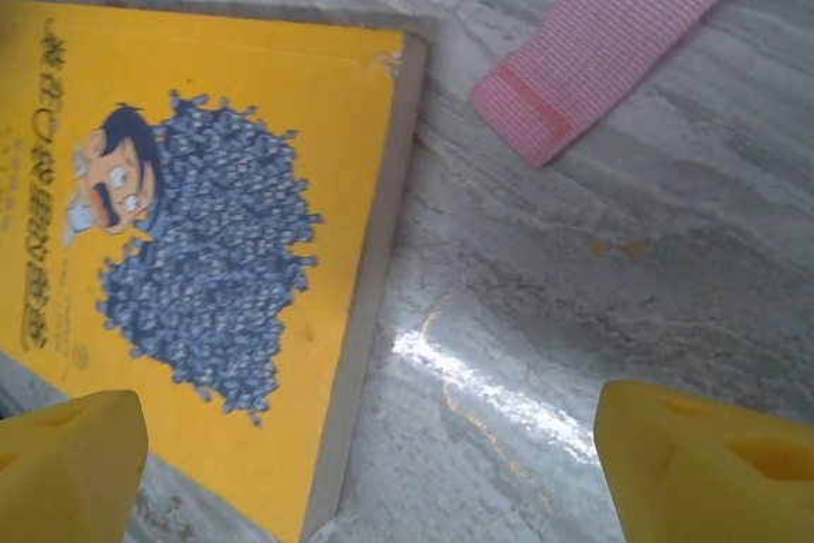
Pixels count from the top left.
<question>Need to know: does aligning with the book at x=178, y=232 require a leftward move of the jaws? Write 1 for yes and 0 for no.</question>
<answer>1</answer>
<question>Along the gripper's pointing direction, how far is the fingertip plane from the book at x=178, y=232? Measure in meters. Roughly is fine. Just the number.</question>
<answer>0.09</answer>
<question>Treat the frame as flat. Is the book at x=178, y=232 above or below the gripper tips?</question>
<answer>above</answer>
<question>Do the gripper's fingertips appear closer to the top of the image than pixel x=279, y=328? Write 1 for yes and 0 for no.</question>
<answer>0</answer>
